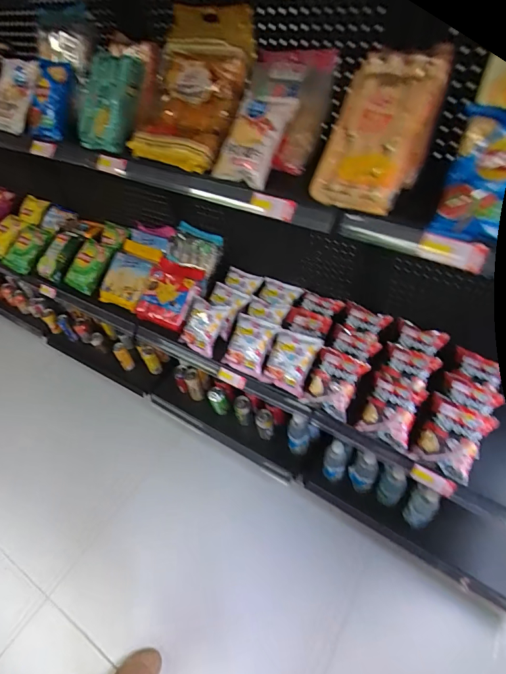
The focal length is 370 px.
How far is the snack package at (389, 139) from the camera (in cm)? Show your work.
Opposite edges: (442, 43), (373, 215)
Actual size ≈ 33.0 cm
Size in pixels = √((442 − 373)² + (215 − 43)²) = 185 px
Distance from the camera = focal length × actual size / size in pixels = 370 × 33.0 / 185 = 66.0 cm
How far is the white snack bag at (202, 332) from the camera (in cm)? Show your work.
Opposite edges: (226, 305), (205, 358)
Actual size ≈ 18.7 cm
Size in pixels = √((226 − 205)² + (358 − 305)²) = 57 px
Distance from the camera = focal length × actual size / size in pixels = 370 × 18.7 / 57 = 121.4 cm
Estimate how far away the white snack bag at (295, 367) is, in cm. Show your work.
Opposite edges: (302, 334), (279, 388)
Actual size ≈ 17.6 cm
Size in pixels = √((302 − 279)² + (388 − 334)²) = 59 px
Distance from the camera = focal length × actual size / size in pixels = 370 × 17.6 / 59 = 110.4 cm
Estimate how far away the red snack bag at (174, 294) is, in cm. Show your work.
Opposite edges: (187, 264), (160, 327)
Actual size ≈ 23.9 cm
Size in pixels = √((187 − 160)² + (327 − 264)²) = 69 px
Distance from the camera = focal length × actual size / size in pixels = 370 × 23.9 / 69 = 128.2 cm
